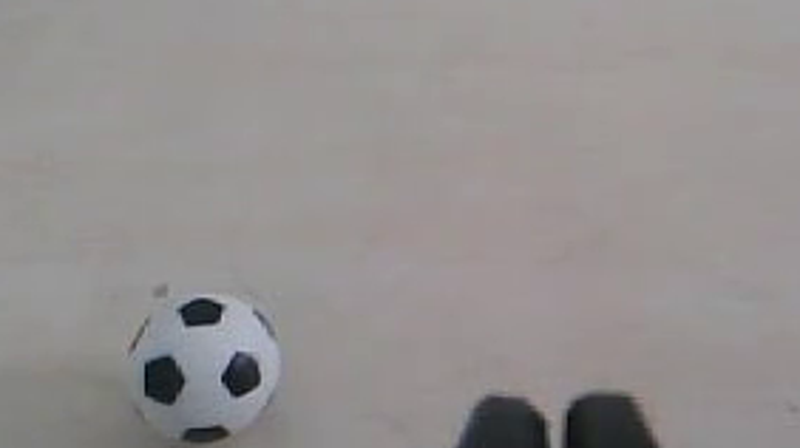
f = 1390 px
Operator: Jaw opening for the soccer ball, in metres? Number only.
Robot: 0.034
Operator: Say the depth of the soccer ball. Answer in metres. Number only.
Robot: 0.327
